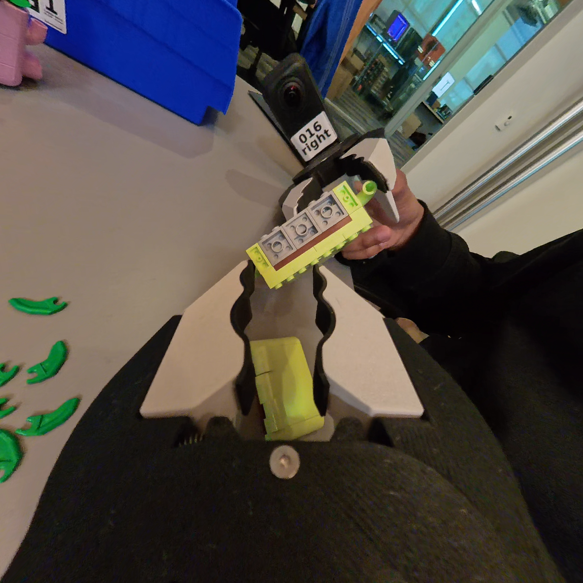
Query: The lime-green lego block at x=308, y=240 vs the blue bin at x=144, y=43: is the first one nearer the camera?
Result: yes
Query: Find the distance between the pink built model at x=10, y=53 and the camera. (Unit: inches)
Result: 6 inches
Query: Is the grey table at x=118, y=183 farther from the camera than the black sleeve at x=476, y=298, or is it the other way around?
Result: the black sleeve
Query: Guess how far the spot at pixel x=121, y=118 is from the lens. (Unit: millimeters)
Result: 211 millimeters
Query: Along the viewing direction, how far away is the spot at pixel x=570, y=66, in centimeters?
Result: 196 centimeters
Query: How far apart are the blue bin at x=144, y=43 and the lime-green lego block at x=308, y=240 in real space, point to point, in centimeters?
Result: 24 centimeters
